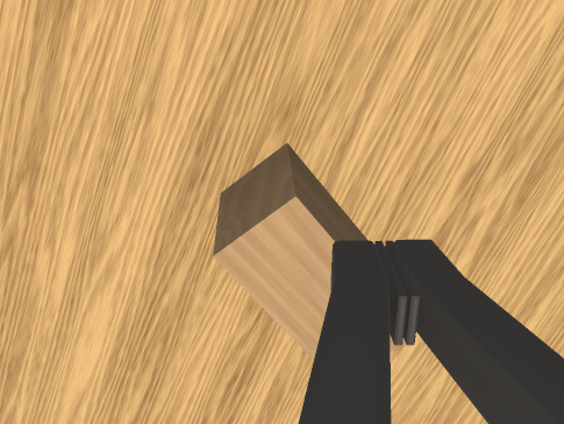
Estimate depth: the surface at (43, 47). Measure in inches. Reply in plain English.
Its depth is about 10.9 inches.
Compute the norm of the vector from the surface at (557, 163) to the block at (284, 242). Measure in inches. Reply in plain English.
It comes to 6.3 inches.
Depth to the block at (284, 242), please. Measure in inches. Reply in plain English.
Close to 10.0 inches.
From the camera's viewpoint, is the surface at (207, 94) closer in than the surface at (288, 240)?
No.
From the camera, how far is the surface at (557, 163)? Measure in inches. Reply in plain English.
That's 12.5 inches.
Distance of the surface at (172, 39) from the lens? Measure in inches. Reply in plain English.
Its depth is about 11.0 inches.
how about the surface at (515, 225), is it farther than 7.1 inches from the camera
Yes.
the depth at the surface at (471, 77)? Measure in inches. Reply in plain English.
Roughly 11.6 inches from the viewpoint.
